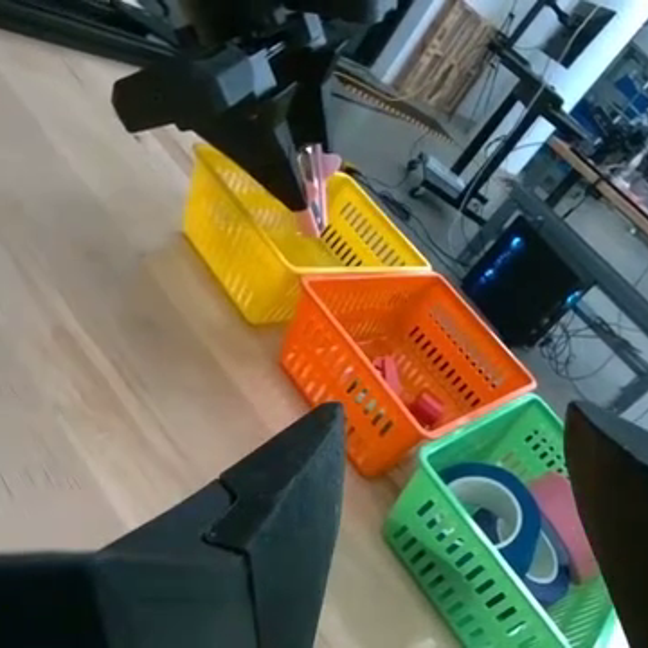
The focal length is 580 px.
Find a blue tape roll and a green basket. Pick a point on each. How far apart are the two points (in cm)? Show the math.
Blue tape roll: pixel (483, 485), depth ≈ 30.6 cm
Green basket: pixel (488, 605), depth ≈ 26.0 cm
Difference across the image ≈ 4.2 cm
Depth difference = 30.6 − 26.0 = 4.6 cm
Distance = √(difference across the image² + depth difference²) = √(4.2² + 4.6²) = 6.2 cm
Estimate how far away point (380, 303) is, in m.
0.400
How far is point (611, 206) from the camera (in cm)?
278.9
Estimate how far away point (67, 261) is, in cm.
29.8
